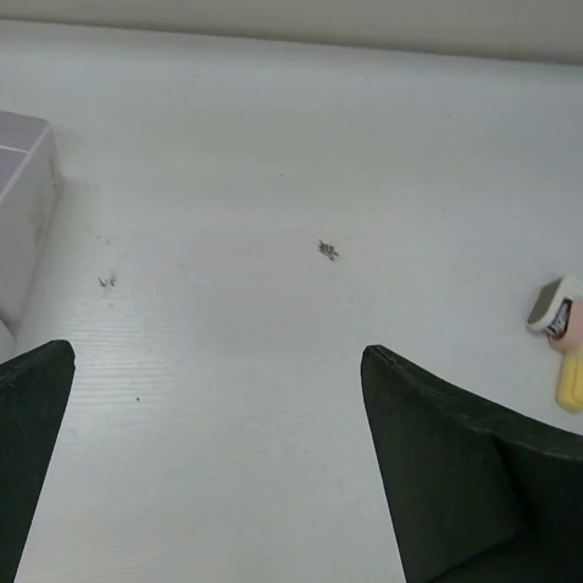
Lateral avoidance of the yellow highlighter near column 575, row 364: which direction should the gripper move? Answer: left
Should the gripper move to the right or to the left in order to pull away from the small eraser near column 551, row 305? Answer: left
